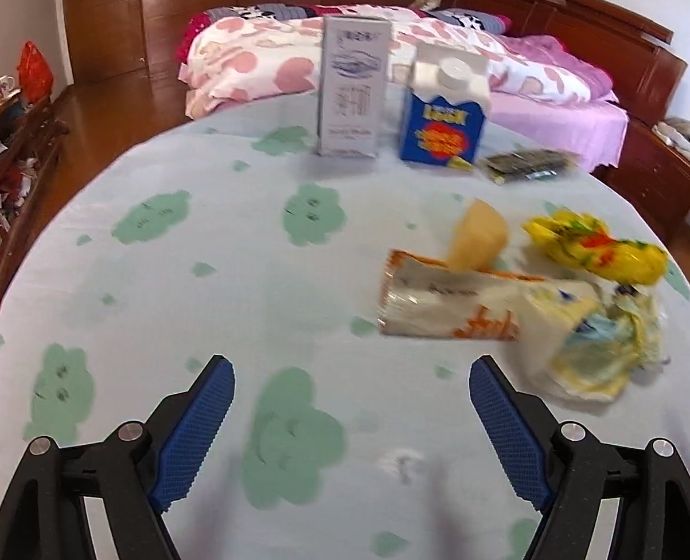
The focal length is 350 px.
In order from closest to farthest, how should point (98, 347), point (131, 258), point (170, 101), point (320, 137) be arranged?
point (98, 347) → point (131, 258) → point (320, 137) → point (170, 101)

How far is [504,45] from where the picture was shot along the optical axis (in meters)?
1.362

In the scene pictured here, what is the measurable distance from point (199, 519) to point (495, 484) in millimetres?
129

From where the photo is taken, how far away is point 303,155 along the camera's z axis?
0.303 m

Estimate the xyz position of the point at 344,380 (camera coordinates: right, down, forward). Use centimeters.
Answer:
(0.0, 4.8, 16.7)

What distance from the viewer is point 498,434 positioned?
0.087m

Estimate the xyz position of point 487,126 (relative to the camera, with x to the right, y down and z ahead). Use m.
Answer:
(0.174, -0.186, 0.378)

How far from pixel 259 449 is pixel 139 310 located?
0.106m

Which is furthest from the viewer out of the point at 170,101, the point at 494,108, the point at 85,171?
the point at 170,101

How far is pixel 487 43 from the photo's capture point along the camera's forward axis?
129.4 centimetres

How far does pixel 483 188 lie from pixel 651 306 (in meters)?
0.178

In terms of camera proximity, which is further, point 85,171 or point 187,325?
point 85,171

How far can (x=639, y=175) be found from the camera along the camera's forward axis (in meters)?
1.332

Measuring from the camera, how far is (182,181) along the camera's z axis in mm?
264

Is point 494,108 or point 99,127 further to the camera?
point 99,127

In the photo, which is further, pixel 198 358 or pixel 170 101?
pixel 170 101

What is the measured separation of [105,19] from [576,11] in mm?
3804

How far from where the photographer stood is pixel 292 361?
17.1cm

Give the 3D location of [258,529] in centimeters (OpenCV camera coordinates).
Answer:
(-3.5, 10.1, 11.4)

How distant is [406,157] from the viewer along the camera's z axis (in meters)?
0.314

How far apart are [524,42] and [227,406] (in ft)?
6.956

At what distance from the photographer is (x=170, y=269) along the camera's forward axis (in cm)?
20.1

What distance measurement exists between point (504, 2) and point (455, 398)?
284.6 centimetres
